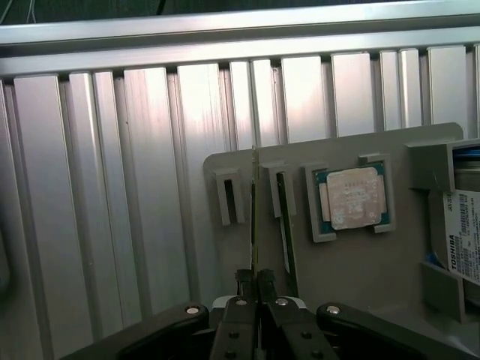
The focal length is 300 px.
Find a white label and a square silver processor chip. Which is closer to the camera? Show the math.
White label: pixel (460, 204), depth: about 19.2 cm
Square silver processor chip: pixel (352, 195), depth: about 21.4 cm
Depths: 19.2 < 21.4
Closer to the camera: white label
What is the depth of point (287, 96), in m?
0.230
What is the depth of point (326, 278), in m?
0.230
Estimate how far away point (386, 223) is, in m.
0.220
